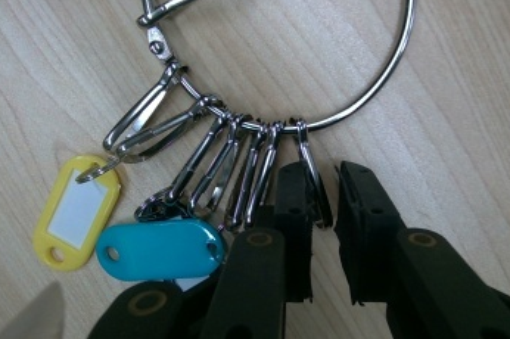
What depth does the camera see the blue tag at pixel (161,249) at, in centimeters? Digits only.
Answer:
11.0
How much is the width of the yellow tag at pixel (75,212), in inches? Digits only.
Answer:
0.9
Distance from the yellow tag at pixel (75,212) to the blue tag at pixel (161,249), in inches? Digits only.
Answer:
1.3
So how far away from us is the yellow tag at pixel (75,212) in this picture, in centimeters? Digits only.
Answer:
11.3
